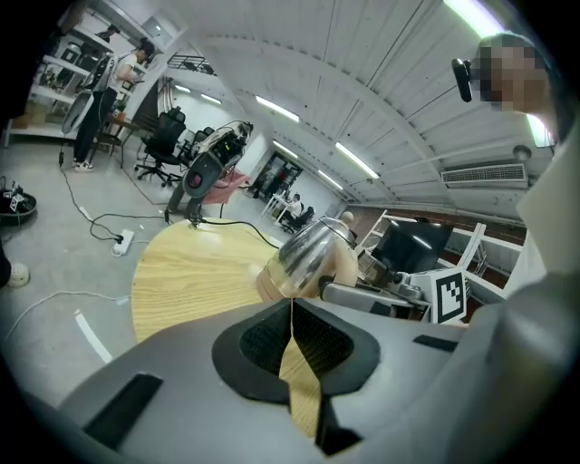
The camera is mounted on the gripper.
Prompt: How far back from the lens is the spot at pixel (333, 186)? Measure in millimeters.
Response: 4943 millimeters.

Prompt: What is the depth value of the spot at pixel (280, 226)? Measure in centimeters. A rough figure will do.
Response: 439 centimeters.

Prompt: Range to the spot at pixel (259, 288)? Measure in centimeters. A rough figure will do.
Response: 27 centimeters.

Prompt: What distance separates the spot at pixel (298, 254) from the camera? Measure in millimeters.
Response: 244 millimeters.

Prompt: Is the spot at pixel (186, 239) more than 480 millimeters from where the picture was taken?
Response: No.

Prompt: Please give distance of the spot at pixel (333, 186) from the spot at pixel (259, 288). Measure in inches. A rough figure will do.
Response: 209 inches.

